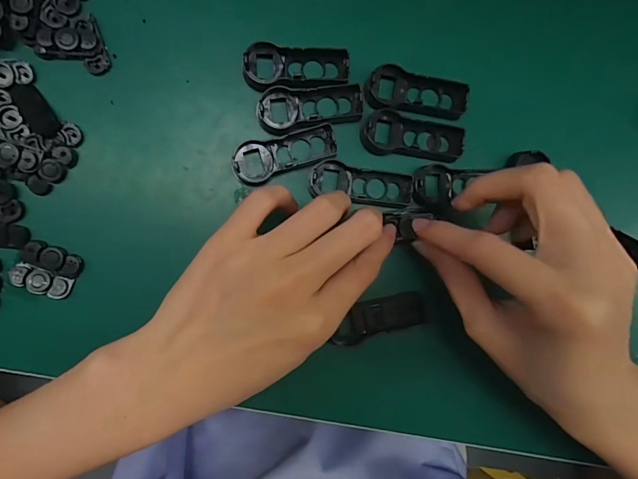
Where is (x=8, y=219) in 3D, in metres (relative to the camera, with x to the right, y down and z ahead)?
(-0.154, -0.010, 0.185)

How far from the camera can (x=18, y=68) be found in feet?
0.603

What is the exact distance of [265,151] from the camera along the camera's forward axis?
0.206 m

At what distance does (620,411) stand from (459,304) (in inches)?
3.10

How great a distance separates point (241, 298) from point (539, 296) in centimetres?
11.6

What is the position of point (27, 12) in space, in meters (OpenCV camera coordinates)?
(-0.141, -0.109, 0.181)

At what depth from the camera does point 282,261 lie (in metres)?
0.160

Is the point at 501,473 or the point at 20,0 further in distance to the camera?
the point at 501,473

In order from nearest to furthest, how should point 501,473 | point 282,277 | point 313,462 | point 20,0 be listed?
point 282,277 < point 20,0 < point 313,462 < point 501,473

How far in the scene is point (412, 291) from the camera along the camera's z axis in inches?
8.83

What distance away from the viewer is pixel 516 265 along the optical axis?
0.163 metres

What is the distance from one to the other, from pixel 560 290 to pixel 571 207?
0.114 feet

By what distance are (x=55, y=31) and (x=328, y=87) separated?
138 mm

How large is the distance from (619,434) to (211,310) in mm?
193

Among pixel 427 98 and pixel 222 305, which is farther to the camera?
pixel 427 98

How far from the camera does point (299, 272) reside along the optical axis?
159 millimetres

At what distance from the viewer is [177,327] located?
163 millimetres

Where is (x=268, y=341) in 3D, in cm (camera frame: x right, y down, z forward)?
(-2.0, 4.1, 15.6)

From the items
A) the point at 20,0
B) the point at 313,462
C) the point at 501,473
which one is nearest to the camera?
the point at 20,0

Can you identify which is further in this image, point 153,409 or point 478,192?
point 478,192

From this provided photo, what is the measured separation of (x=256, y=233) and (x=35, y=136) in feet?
0.408

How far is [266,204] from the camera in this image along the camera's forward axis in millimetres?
170

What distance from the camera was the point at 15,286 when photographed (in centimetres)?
18.5
